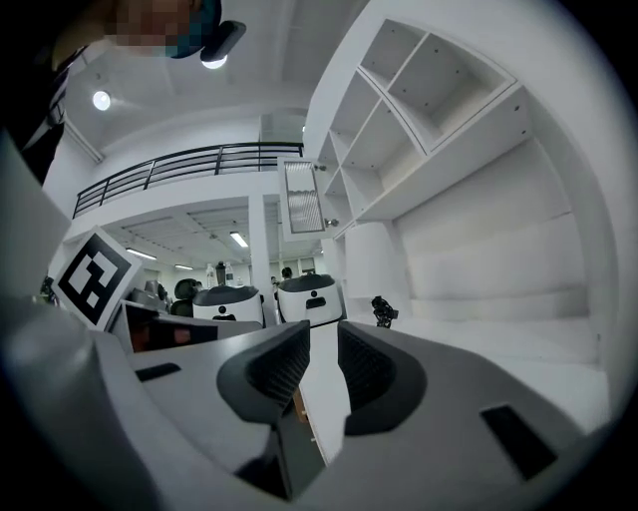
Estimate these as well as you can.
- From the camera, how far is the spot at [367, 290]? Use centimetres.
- Looks like 32.3 cm.
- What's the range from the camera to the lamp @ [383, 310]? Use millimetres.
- Around 363 mm.
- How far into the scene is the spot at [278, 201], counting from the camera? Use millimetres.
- 2341 mm.
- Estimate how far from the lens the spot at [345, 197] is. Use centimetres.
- The depth is 101.4 cm.
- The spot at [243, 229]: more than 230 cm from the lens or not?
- yes
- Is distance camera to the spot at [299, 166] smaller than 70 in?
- yes
